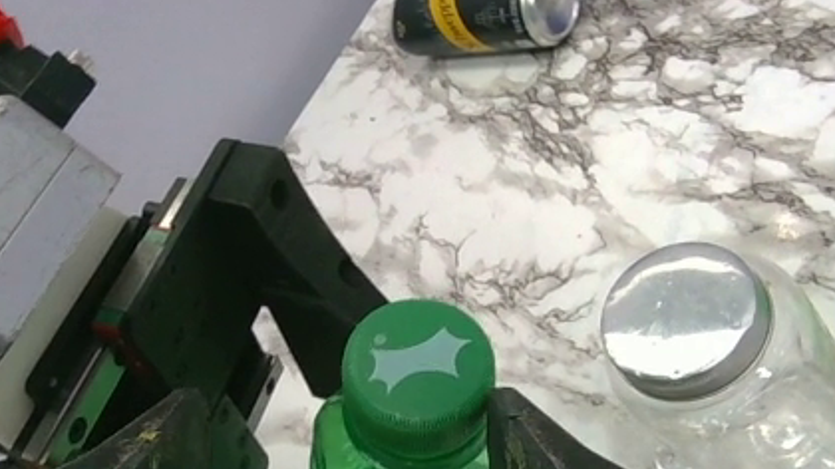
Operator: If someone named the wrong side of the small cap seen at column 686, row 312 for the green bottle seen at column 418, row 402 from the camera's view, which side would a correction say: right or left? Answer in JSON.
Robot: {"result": "left"}
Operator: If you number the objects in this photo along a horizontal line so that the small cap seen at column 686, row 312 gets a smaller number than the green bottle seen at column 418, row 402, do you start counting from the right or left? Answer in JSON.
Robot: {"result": "right"}
